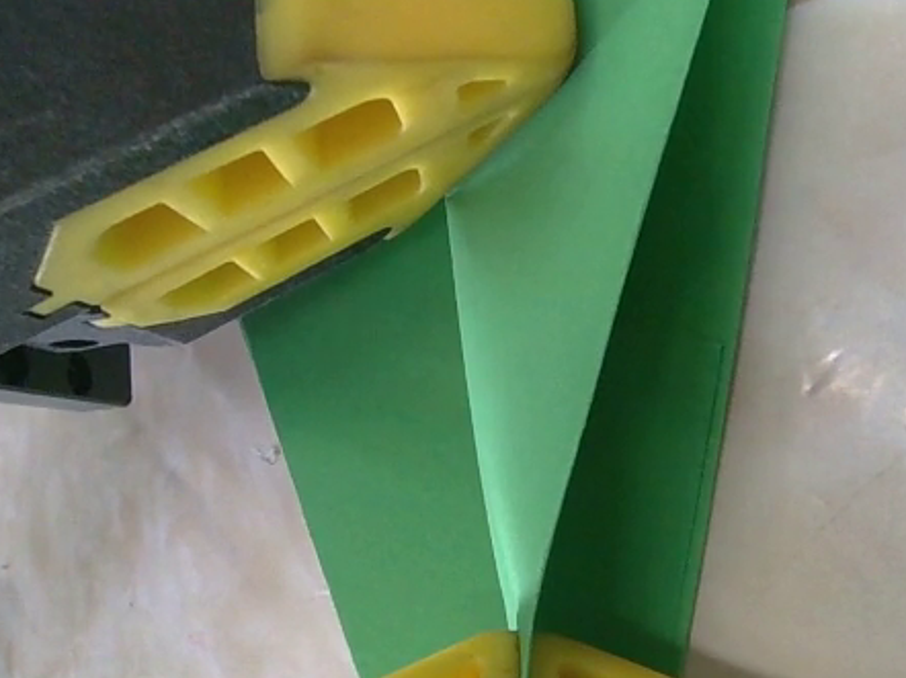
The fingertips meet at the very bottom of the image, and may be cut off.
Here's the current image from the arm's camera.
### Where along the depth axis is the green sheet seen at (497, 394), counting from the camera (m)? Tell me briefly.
It's 0.098 m away.

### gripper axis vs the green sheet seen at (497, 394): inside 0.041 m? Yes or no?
Yes.

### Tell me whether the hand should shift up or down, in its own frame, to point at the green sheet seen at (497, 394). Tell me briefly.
Go up.

